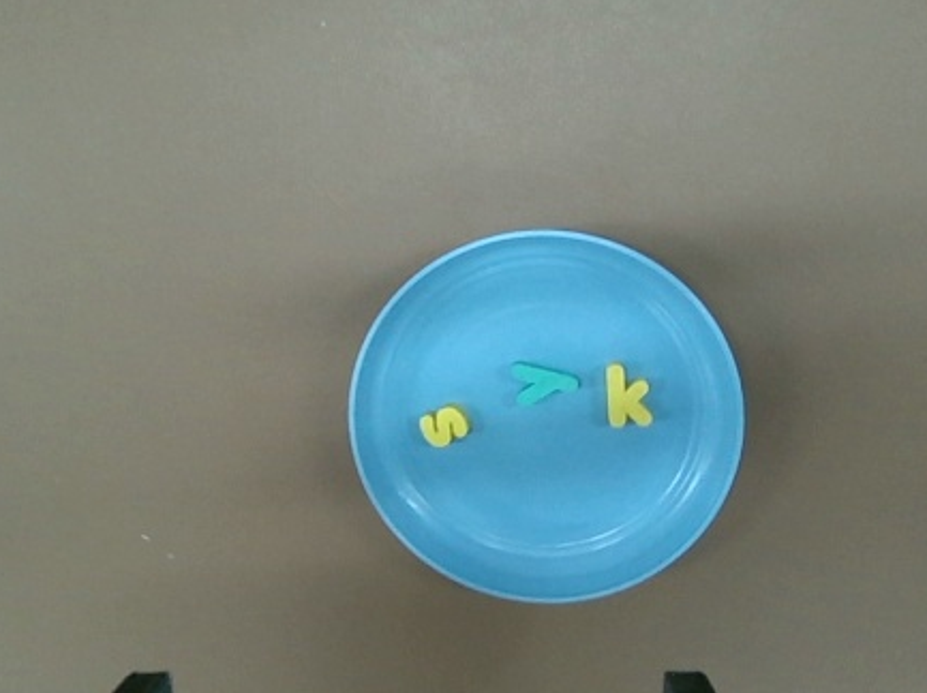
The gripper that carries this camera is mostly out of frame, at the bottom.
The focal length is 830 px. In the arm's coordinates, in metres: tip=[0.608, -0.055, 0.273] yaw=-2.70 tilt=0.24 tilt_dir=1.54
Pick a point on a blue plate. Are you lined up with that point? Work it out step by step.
Blue plate: at (549, 416)
Spot straight below the gripper: (511, 340)
Error right in the image ≈ 0.019 m
Error up in the image ≈ -0.040 m
Image right, in the arm's axes = (cos(yaw), sin(yaw)) = (cos(-2.70), sin(-2.70)) = (-0.904, -0.427)
Image up, in the arm's axes = (-sin(yaw), cos(yaw)) = (0.427, -0.904)
Move = error right × image right + error up × image up = 0.019 × (-0.904, -0.427) + (-0.040) × (0.427, -0.904) = (-0.034, 0.028) m
Target = tip + move = (0.608, -0.055) + (-0.034, 0.028) = (0.574, -0.027) m
Length of the move = √((-0.034)² + 0.028²) = 0.044 m
Lined up (within 0.02 m)? 0.044 ≥ 0.02, so no
